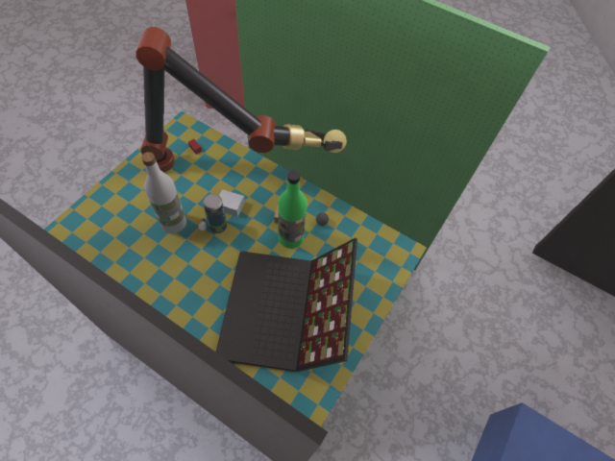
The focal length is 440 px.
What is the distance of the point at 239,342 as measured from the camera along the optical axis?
44.89 inches

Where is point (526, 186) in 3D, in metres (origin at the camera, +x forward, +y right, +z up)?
(2.433, 1.202, 0.240)

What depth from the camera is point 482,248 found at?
7.271ft

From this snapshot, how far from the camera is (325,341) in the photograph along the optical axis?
3.467 ft

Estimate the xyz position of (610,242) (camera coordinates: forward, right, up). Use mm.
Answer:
(1900, 1302, -52)

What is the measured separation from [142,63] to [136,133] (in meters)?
1.535

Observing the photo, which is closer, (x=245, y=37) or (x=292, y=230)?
(x=292, y=230)

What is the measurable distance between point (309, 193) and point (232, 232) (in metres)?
0.279

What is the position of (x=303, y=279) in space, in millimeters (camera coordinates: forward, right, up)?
(1241, -12, -136)

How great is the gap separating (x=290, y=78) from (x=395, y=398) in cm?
134.1

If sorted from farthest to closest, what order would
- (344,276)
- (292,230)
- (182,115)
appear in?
1. (182,115)
2. (292,230)
3. (344,276)

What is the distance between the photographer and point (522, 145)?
101.96 inches

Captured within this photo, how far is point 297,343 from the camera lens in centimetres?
114.7

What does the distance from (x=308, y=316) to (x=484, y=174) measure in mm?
1717

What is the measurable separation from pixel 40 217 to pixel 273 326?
161.1cm

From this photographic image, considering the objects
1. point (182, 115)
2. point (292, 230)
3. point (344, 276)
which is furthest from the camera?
point (182, 115)

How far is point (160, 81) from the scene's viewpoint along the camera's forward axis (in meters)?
1.129

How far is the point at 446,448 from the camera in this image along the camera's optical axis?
5.704ft

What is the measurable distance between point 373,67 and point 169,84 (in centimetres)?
170.0

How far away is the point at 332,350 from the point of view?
1.021m

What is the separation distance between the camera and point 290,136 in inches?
47.25

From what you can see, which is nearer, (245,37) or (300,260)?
(300,260)

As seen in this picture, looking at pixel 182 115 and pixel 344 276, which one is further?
pixel 182 115
